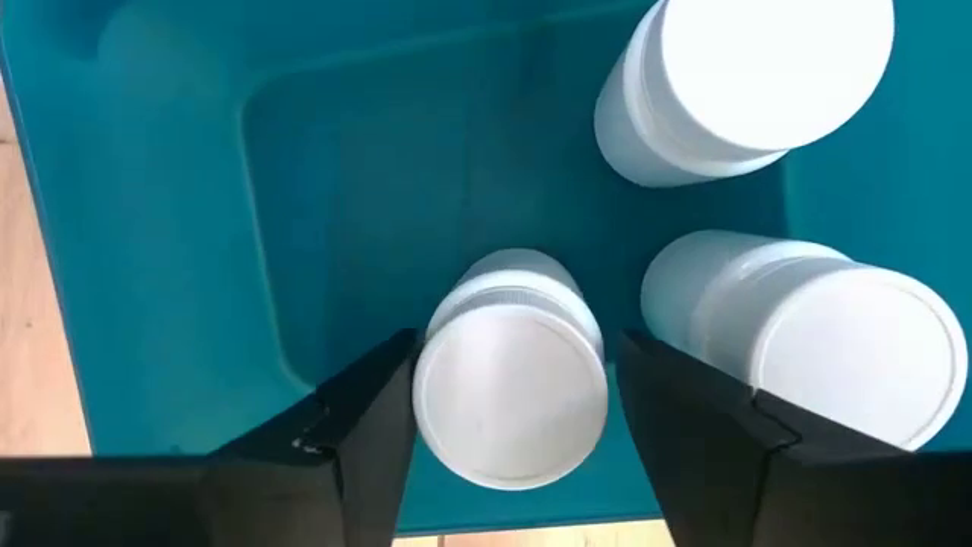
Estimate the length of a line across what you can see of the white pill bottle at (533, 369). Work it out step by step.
Actual size ≈ 3.4 cm
Edge pixels: (415, 369), (605, 369)
Apparent size = 605 - 415 = 190 px
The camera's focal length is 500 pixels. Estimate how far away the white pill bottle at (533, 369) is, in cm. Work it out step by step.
Distance from the camera = focal length · actual size / apparent size = 500 · 3.4 / 190 = 8.9 cm
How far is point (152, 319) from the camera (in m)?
0.120
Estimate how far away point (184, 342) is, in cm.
13.0
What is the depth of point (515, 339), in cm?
8.7
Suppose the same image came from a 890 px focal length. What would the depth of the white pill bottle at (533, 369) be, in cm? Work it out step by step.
Distance from the camera = focal length · actual size / apparent size = 890 · 3.4 / 190 = 15.9 cm
